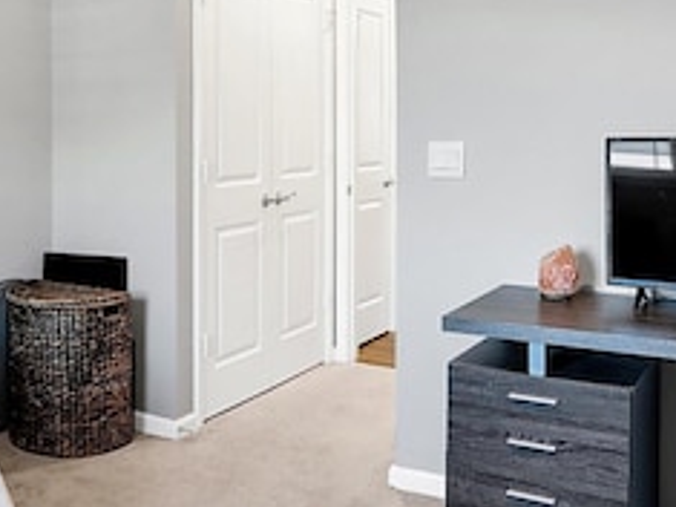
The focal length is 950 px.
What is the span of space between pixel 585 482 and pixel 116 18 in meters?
2.41

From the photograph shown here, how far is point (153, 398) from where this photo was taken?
12.9ft

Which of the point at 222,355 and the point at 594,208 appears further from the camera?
the point at 222,355

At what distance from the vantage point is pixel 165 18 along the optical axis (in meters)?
3.69

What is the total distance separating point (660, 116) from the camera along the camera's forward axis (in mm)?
3042

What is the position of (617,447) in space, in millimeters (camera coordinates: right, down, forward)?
(668, 471, 2672)

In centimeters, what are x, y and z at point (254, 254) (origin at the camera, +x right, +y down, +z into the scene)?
(-39, 0, 438)

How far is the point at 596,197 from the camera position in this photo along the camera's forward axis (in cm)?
313

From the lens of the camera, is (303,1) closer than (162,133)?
No

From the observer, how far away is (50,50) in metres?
3.93

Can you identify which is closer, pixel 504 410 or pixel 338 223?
pixel 504 410

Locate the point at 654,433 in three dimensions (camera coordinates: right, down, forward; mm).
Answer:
(866, 493, 3059)

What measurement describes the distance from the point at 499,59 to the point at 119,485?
6.36 ft

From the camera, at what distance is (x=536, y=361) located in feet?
9.01

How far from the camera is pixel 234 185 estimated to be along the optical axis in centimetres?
416

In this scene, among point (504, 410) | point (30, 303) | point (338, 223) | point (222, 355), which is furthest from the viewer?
point (338, 223)

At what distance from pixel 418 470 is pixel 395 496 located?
120mm

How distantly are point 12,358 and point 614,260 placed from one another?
7.03 feet

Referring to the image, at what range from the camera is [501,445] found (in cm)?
279

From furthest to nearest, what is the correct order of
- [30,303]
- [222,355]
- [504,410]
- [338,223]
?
1. [338,223]
2. [222,355]
3. [30,303]
4. [504,410]

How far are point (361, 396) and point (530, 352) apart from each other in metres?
1.94

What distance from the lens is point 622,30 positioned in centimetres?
306

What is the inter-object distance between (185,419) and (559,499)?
5.51ft
